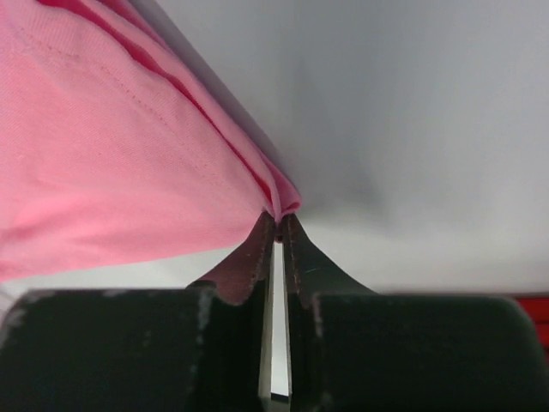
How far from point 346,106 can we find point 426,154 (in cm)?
3.7

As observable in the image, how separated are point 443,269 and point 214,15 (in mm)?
153

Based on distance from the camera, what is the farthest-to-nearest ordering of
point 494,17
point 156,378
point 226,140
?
1. point 226,140
2. point 494,17
3. point 156,378

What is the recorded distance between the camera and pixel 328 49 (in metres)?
0.12

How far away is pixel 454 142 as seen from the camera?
125mm

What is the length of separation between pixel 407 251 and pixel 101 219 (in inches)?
7.16

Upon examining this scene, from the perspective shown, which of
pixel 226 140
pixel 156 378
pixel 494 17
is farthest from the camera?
pixel 226 140

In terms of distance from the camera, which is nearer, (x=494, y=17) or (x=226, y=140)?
(x=494, y=17)

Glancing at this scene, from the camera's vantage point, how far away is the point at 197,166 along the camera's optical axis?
0.15 m

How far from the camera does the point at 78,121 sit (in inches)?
5.98

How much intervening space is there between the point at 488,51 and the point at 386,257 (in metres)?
0.10

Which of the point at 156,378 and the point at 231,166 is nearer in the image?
the point at 156,378

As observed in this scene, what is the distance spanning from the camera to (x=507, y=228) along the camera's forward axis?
0.462 feet

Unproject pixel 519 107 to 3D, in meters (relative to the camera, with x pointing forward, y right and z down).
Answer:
(0.111, 0.082, -0.035)

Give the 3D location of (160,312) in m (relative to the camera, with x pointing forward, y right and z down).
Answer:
(0.033, -0.011, 0.010)

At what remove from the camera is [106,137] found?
15.4 cm

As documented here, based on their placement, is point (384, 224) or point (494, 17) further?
point (384, 224)

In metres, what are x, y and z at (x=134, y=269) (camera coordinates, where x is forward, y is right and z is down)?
(0.254, -0.109, 0.045)

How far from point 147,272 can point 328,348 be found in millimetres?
246

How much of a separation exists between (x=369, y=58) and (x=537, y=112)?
5.9 cm

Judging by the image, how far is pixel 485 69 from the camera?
107 millimetres

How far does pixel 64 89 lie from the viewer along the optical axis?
0.461 feet

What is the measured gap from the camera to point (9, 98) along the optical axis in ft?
0.49
